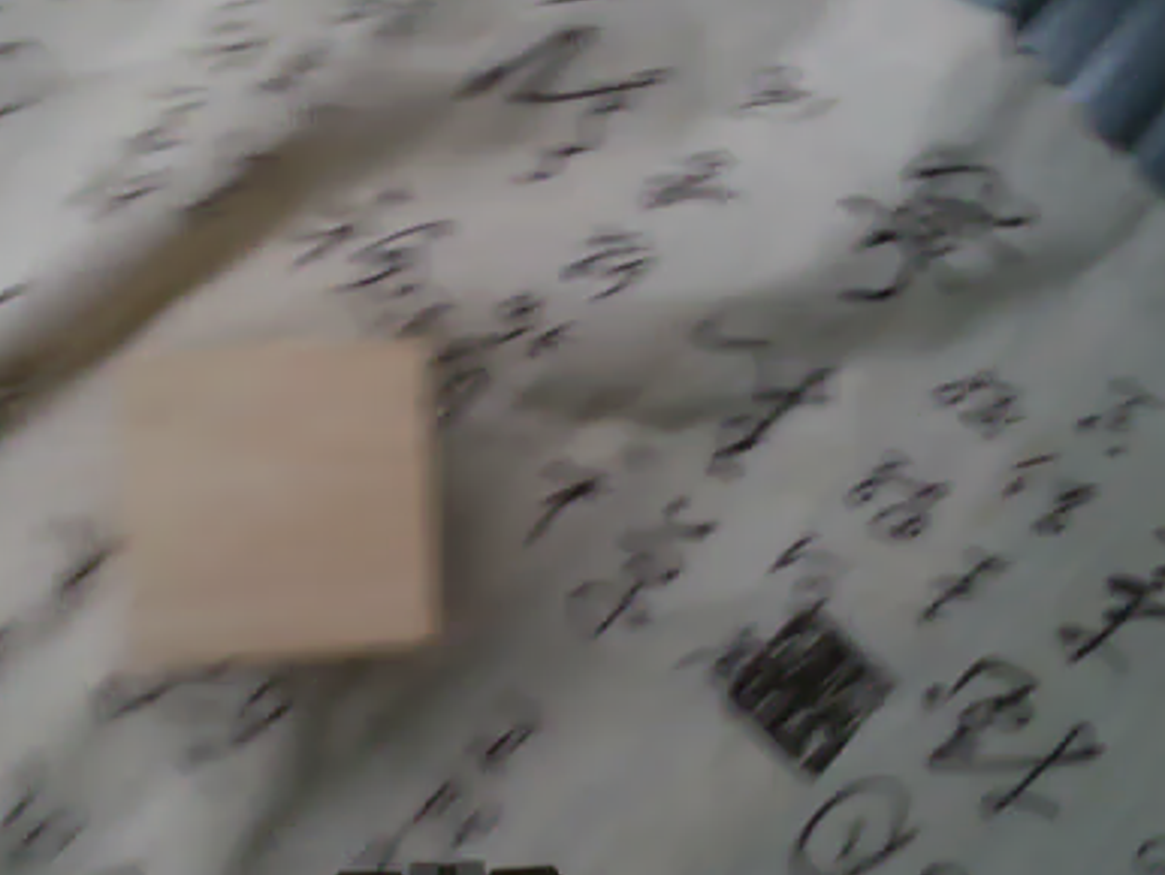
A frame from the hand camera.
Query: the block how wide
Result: 58mm
